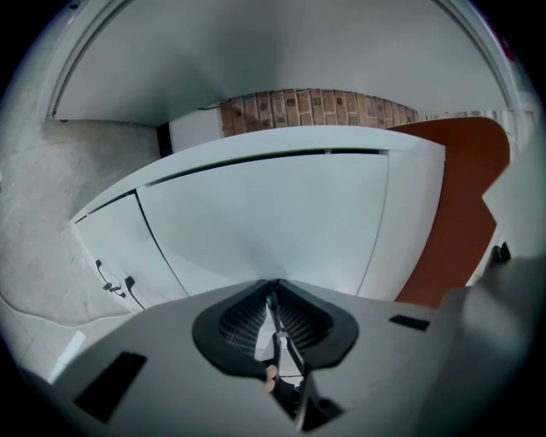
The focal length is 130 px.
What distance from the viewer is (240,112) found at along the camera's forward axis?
0.491 m

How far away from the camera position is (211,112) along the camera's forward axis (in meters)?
0.467

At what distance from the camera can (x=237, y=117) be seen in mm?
501

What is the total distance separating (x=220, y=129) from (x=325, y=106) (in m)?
0.500

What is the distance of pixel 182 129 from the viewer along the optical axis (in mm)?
488

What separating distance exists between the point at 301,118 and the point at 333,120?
156 mm

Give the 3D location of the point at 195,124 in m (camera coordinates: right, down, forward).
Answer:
(-0.371, -0.443, 0.484)

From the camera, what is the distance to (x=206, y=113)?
0.468m

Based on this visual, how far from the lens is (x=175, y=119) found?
46.2 cm

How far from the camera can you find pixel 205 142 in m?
0.520

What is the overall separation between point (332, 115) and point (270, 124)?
0.297m

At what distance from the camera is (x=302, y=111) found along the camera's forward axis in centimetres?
48.3

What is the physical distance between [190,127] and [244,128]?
0.885ft

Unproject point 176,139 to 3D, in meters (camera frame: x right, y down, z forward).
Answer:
(-0.492, -0.391, 0.504)

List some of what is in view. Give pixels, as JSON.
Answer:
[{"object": "red-brown panel", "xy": [461, 206]}]
